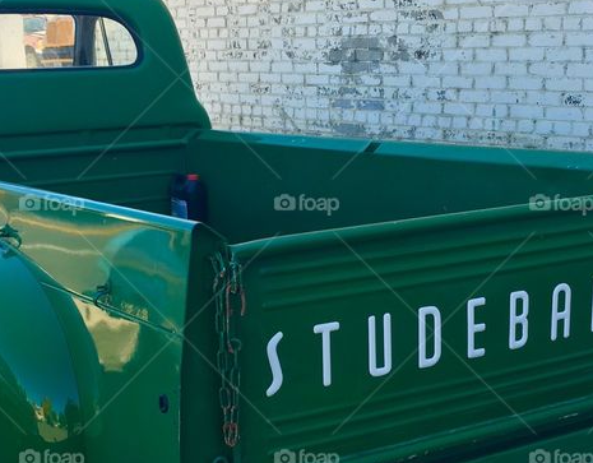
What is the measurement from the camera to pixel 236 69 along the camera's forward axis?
8.74m

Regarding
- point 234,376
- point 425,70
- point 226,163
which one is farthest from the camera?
point 425,70

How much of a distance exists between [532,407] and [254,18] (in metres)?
6.15

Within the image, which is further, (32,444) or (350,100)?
(350,100)

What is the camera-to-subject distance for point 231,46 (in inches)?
345

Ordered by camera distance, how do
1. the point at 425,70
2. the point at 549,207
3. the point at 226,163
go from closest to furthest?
the point at 549,207, the point at 226,163, the point at 425,70

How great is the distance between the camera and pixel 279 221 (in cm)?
439

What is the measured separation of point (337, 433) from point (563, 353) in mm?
760

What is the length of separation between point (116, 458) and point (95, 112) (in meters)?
2.62

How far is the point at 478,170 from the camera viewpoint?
3.59m

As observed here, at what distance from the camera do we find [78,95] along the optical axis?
4769 mm

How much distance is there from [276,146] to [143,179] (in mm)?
810

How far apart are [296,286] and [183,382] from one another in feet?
1.15

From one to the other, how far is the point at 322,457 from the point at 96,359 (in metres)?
0.59

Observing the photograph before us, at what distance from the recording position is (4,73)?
464 centimetres

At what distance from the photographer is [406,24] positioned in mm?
7182

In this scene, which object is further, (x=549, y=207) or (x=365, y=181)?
(x=365, y=181)

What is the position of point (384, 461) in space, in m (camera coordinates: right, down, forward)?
(0.22, 0.56, 2.56)

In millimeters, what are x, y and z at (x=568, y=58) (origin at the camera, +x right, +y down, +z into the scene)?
(1579, -1004, 6209)

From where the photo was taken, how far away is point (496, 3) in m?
6.59

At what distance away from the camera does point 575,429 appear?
294 cm

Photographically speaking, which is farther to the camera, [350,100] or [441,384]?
[350,100]

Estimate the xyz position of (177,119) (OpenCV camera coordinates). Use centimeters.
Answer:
(-56, -53, 500)
